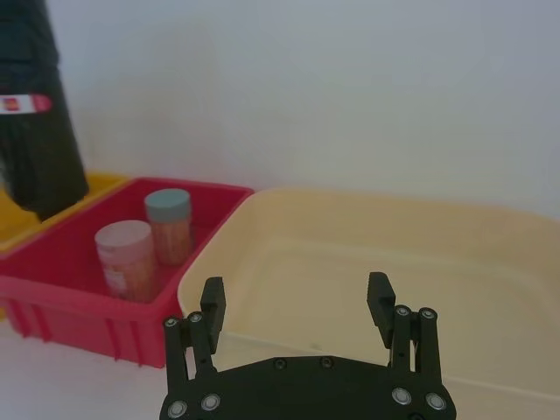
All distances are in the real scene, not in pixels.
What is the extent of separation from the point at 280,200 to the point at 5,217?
1.255 ft

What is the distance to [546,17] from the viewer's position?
321 millimetres

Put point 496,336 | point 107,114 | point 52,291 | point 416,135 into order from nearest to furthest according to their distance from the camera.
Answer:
1. point 52,291
2. point 496,336
3. point 416,135
4. point 107,114

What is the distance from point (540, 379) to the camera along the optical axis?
0.280 meters

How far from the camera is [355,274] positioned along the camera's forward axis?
40.1 cm

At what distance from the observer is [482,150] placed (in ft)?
1.267

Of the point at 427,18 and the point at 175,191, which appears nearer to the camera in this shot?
the point at 427,18

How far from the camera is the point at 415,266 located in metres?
0.411

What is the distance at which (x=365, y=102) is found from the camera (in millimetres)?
396

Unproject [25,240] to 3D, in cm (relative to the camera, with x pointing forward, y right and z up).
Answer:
(33.6, -25.3, -3.0)

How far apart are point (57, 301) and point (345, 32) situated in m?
0.373

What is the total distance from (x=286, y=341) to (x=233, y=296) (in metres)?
0.079

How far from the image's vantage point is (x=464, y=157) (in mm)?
394

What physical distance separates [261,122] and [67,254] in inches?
10.68

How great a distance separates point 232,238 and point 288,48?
224 millimetres

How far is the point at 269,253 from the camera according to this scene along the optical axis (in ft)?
1.422

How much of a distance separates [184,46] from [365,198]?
28.8 centimetres

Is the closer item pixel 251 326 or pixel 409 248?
pixel 251 326

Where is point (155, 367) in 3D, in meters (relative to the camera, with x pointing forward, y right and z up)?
(0.293, -0.108, -0.135)

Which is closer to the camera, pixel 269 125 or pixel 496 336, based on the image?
pixel 496 336

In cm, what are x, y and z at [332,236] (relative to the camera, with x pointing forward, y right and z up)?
(44.0, 6.4, -3.4)

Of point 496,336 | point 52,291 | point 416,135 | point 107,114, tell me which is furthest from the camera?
point 107,114

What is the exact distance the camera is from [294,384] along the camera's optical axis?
10.4cm
